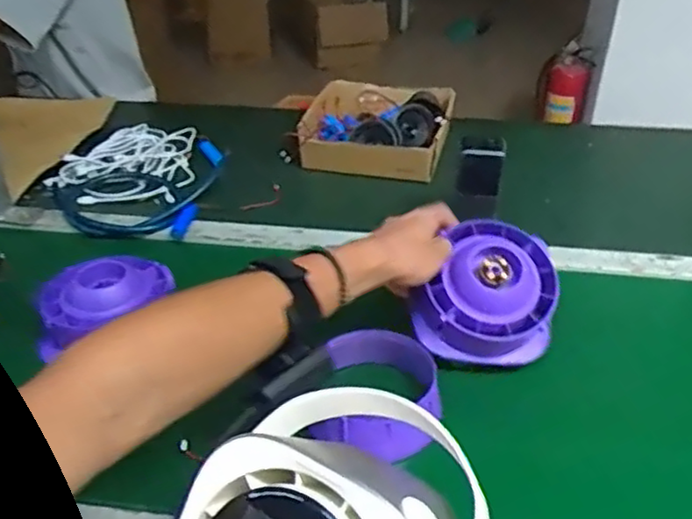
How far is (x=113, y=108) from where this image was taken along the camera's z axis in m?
1.02

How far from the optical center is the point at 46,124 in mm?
991

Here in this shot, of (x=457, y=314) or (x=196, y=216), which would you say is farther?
(x=196, y=216)

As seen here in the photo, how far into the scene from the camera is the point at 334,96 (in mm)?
1069

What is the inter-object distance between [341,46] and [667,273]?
2.22 meters

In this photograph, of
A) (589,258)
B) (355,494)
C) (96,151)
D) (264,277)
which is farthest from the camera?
(96,151)

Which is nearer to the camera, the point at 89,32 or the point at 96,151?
the point at 96,151

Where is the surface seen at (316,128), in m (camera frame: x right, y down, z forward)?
(-0.043, -0.187, 0.986)

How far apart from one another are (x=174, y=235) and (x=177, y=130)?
0.796ft

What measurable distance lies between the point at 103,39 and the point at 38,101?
0.15 metres

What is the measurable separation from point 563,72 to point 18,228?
72.62 inches

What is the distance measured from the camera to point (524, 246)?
67.7 cm

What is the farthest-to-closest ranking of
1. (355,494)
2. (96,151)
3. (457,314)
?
1. (96,151)
2. (457,314)
3. (355,494)

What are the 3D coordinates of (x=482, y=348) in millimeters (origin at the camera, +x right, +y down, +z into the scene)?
(127, 83, 643)

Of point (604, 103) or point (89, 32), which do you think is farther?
point (604, 103)

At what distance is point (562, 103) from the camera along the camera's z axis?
2258 millimetres

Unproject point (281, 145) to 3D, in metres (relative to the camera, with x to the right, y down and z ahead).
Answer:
(-0.089, -0.158, 0.960)

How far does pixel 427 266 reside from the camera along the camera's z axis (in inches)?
23.97

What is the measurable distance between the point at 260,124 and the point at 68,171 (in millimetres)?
283

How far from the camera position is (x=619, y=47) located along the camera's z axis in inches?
83.97

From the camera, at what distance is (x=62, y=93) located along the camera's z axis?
3.728 feet

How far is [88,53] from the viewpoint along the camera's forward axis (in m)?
1.10

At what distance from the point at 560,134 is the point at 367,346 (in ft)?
1.97
